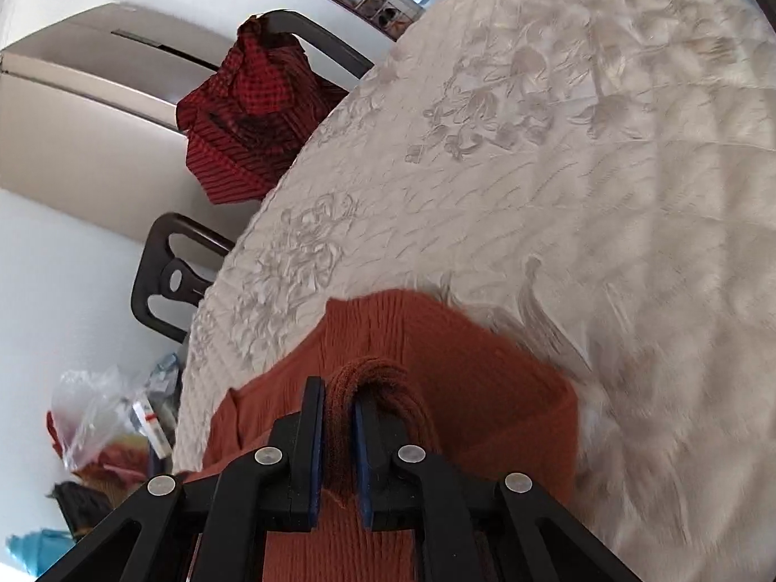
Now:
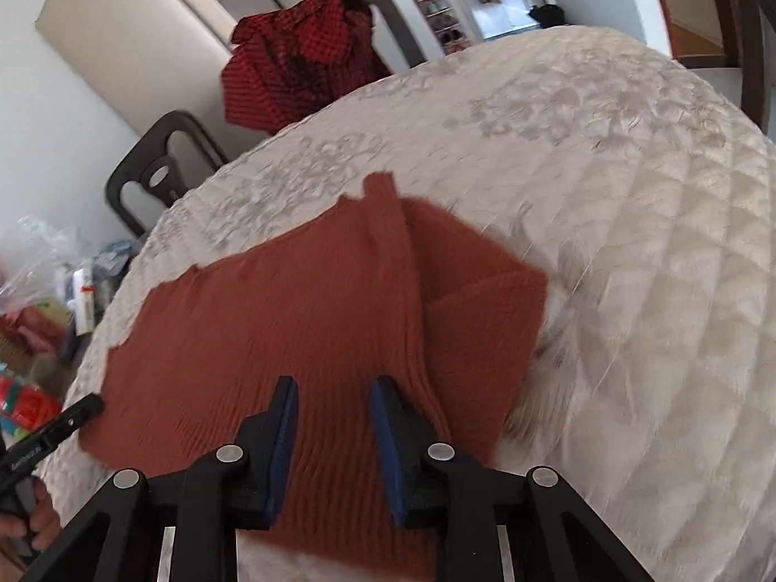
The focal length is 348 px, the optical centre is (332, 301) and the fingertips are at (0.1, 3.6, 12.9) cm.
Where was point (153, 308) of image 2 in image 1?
[213, 432]
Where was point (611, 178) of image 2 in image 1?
[629, 178]
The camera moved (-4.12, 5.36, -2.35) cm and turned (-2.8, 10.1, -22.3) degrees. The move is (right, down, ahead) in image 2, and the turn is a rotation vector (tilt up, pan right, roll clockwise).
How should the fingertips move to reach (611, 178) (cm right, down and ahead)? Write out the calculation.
In image 1: (629, 178)
Lens distortion: too large to triangulate
Depth ~ 12.4 cm
Right of the camera ~ 14.1 cm
Down from the camera ~ -6.2 cm
Offset = (right, down, depth) - fingertips = (14.1, -6.2, 12.4) - (0.1, 3.6, 12.9) = (14.0, -9.8, -0.5) cm
Is that point where the fingertips would close? no
